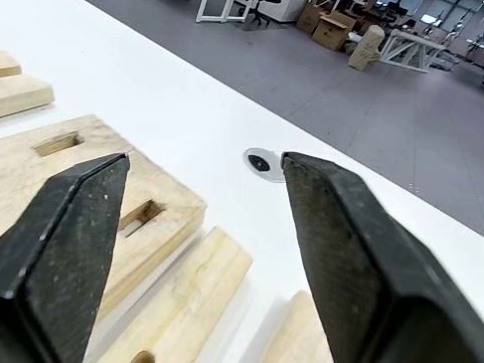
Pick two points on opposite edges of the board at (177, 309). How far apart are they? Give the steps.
Actual size ≈ 3.6 cm
Endpoints: (157, 292), (209, 336)
Size in the image = √((209 - 157)² + (336 - 292)²) = 68 px
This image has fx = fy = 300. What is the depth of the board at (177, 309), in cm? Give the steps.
Distance = focal length · actual size / size in the image = 300 · 3.6 / 68 = 15.9 cm
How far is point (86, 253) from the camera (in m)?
0.072
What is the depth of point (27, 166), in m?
0.203
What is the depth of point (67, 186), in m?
0.070
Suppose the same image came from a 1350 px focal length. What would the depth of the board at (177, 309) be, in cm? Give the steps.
Distance = focal length · actual size / size in the image = 1350 · 3.6 / 68 = 71.5 cm
